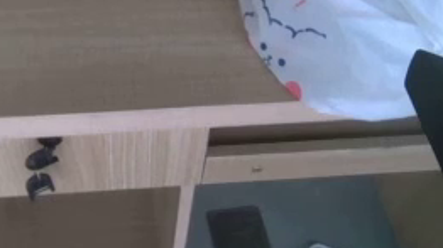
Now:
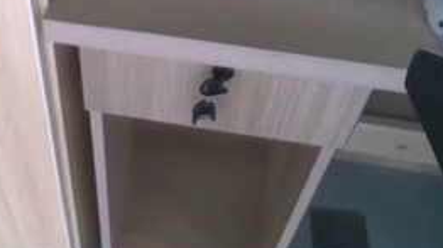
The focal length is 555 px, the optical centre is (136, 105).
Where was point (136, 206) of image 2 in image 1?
out of view
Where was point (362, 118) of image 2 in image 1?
[210, 153]
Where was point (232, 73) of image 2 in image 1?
[59, 140]
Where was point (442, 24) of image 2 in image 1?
[263, 46]
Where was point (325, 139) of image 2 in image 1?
[179, 178]
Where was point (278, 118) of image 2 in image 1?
[125, 169]
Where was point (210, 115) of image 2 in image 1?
[48, 186]
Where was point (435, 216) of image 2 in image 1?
[323, 193]
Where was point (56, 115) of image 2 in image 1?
out of view
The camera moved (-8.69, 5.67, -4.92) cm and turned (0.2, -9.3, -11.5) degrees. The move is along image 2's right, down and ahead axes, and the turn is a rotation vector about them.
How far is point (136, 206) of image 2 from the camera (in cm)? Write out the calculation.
Same point in image 1: out of view, so can't triangulate
Depth ≈ 105.4 cm
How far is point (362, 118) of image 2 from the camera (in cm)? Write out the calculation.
Same point in image 1: (210, 153)
Lens distortion: small
Corrected for the turn = (210, 153) rotated by (-0.2, 9.3, 11.5) degrees = (292, 180)
Parallax in x = 292 − 362 = -70 px
Pixels from centre = 292 − 136 = 156 px
Depth = (focal length × move right − pixels from centre × move ahead) / parallax = (555 × (-8.69) − 156 × (-4.92)) / (-70) = (-4822.95 − (-767.52)) / (-70) = -4055.43 / (-70) = 57.9 cm
